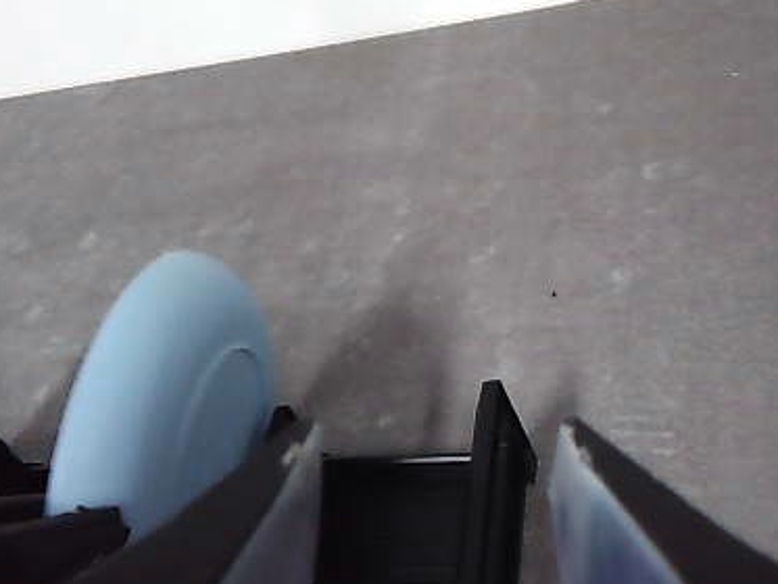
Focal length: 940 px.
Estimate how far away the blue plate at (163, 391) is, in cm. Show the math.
Physical size ≈ 10.6 cm
Opposite edges: (121, 510), (232, 272)
Size in the image = √((232 − 121)² + (510 − 272)²) = 263 px
Distance from the camera = focal length × physical size / size in the image = 940 × 10.6 / 263 = 37.9 cm
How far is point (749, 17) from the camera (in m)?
0.665
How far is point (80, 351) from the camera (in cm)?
65.0
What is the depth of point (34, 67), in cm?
88.1
